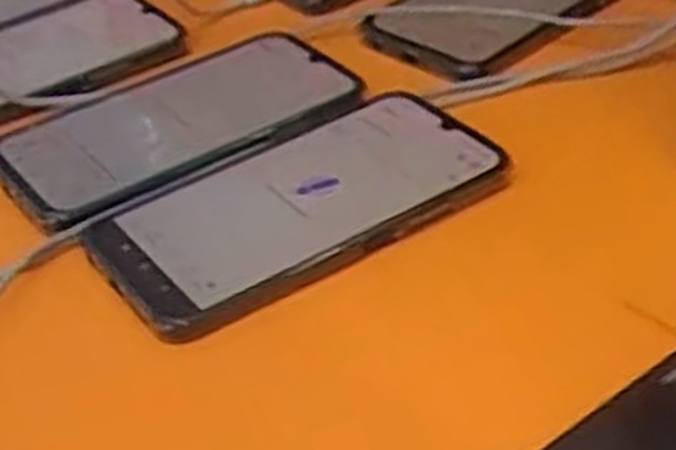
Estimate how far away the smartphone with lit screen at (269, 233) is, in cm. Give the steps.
Edges: (118, 292), (475, 132)
True size ≈ 16.3 cm
Size in the image = √((475 - 118)² + (292 - 132)²) = 391 px
Focal length ≈ 1060 px
Distance = focal length · true size / size in the image = 1060 · 16.3 / 391 = 44.2 cm
